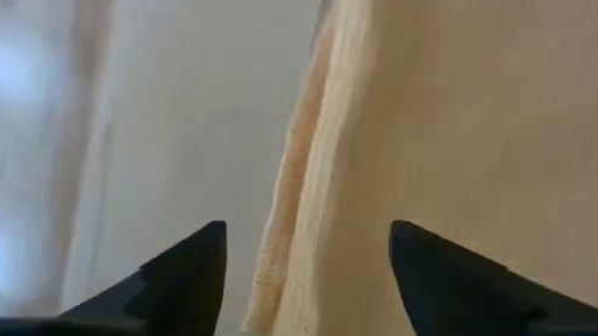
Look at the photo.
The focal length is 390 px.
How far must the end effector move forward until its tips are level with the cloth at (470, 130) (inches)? 1.9 in
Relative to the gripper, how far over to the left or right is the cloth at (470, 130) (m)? 0.066 m to the right
